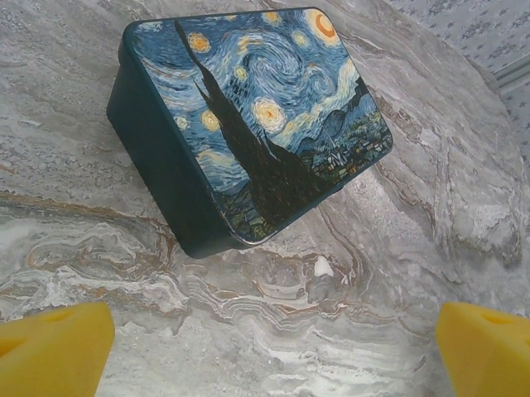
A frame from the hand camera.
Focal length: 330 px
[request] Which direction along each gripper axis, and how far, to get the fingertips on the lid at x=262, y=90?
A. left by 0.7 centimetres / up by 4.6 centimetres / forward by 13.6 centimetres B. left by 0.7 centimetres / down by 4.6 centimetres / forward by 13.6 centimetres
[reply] A
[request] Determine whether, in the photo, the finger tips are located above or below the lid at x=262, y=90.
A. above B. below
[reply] B
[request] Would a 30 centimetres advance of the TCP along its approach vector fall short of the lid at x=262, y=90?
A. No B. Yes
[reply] A
